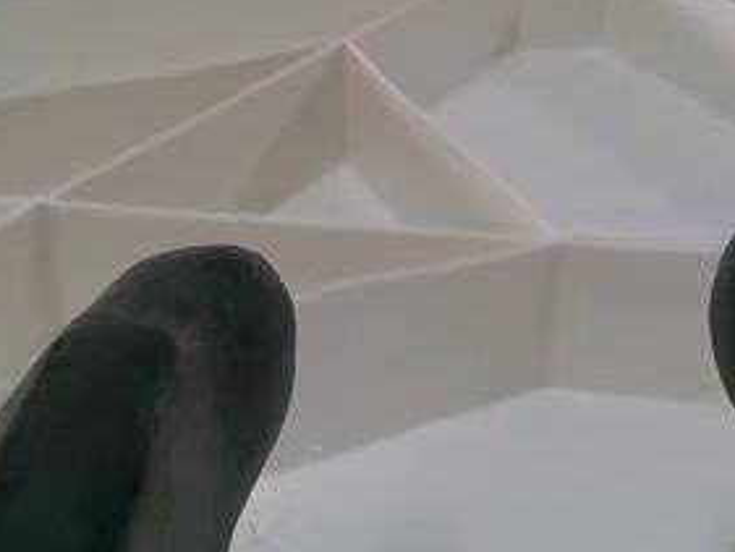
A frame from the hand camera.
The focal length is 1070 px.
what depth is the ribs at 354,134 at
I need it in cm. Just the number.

25.6

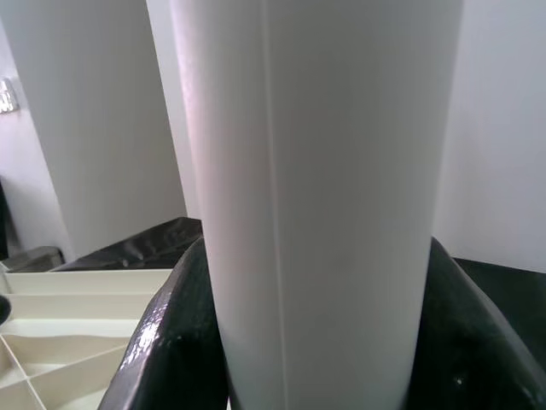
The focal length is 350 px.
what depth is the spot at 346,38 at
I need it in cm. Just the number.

4.5

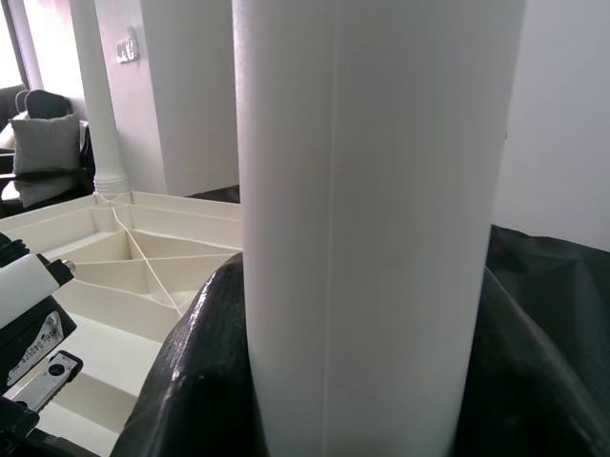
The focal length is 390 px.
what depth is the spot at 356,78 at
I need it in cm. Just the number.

4.8

